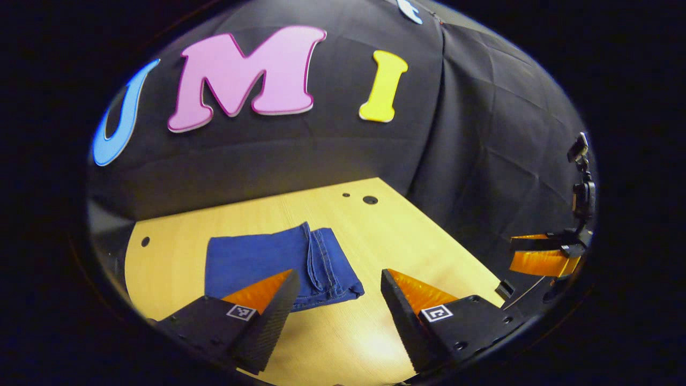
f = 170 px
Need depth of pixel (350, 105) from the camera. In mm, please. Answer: 423 millimetres.
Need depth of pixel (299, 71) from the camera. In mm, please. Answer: 287 millimetres.
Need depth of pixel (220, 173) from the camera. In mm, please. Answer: 382 millimetres.
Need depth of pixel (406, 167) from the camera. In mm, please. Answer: 760 millimetres.
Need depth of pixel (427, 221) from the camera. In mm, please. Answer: 535 millimetres.
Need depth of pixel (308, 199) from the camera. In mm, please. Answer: 564 millimetres.
